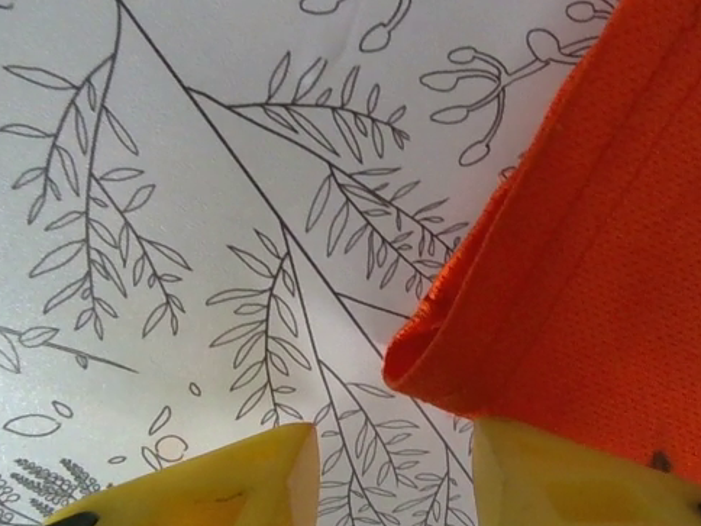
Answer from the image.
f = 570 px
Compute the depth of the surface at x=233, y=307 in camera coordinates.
Approximately 9.7 centimetres.
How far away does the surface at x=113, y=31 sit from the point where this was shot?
Close to 7.8 centimetres.
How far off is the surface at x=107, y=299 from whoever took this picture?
The surface at x=107, y=299 sits about 9.4 centimetres away.
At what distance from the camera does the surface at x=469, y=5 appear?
Somewhere near 8.0 centimetres.
